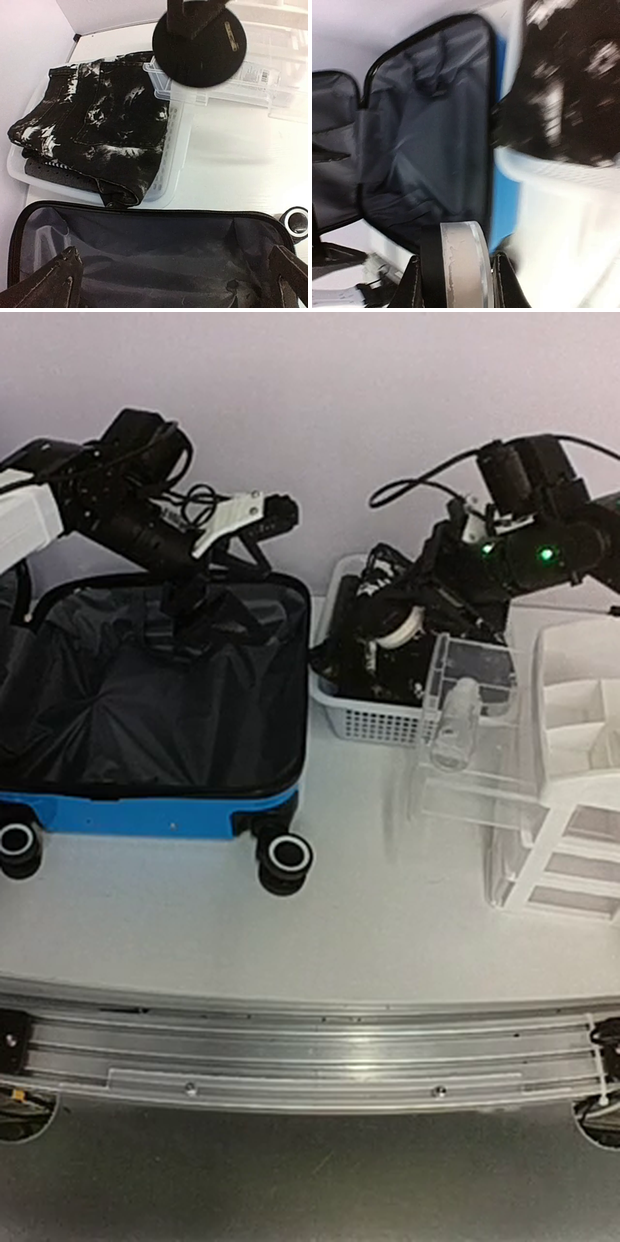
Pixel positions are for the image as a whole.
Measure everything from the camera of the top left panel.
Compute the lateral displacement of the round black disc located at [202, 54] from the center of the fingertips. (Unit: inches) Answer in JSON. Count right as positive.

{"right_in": 0.6}

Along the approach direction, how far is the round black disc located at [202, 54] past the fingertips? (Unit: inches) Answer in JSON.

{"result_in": 2.6}

